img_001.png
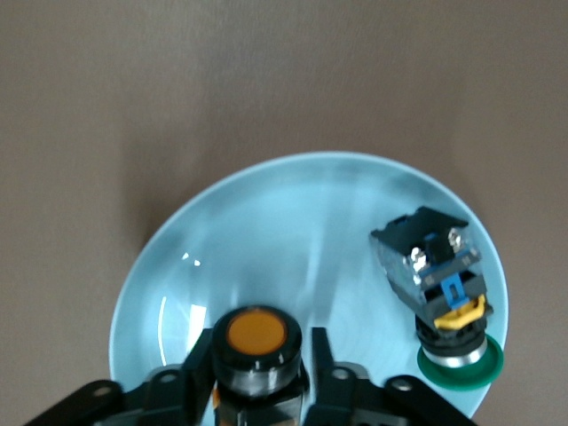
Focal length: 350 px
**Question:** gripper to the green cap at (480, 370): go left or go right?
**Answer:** right

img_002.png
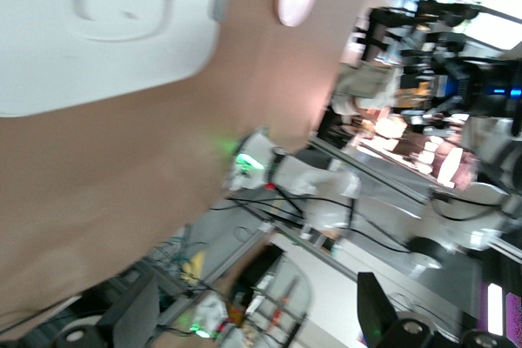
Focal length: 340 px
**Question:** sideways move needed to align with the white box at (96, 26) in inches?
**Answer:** left 7.3 inches

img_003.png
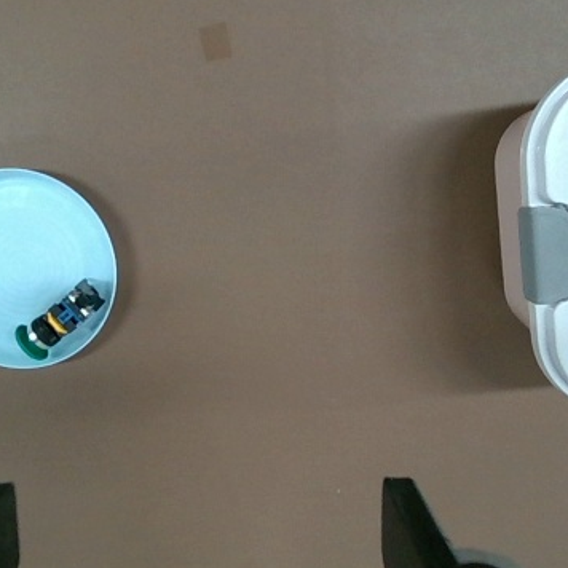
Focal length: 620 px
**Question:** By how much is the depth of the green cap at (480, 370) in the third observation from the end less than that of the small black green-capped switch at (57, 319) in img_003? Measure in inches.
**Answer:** 15.3 inches

